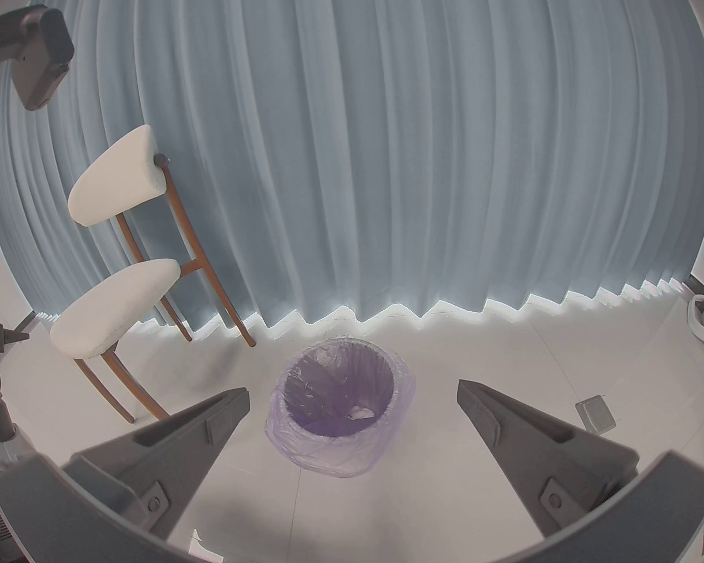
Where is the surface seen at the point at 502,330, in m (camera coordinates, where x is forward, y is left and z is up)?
(0.770, -0.579, -0.192)

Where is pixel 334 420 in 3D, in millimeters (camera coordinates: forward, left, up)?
(433, 38, -290)

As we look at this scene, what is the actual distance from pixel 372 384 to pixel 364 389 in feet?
0.11

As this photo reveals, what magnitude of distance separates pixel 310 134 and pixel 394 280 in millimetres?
584

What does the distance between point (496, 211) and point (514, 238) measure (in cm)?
14.4

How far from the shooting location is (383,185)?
25.68 inches

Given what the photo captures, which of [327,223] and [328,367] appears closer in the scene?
[328,367]

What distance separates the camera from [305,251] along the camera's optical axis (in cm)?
74.8

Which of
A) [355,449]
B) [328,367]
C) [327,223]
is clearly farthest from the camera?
[327,223]

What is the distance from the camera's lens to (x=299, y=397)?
1.429 ft

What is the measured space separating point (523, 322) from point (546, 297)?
0.18 meters

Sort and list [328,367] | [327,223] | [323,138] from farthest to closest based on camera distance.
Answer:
[327,223]
[323,138]
[328,367]

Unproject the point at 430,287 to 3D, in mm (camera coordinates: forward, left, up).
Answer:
(804, -286, -21)

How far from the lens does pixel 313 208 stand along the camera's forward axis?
2.304ft

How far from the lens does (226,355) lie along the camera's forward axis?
84.2 cm

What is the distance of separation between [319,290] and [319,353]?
0.38 m

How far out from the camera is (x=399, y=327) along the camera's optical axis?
87.7 centimetres

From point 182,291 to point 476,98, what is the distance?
1250 mm

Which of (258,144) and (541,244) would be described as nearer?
(258,144)

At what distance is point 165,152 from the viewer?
21.69 inches

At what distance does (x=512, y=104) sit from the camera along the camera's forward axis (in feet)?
1.39

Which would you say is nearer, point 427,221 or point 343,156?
point 343,156

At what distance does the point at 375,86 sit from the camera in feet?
1.62
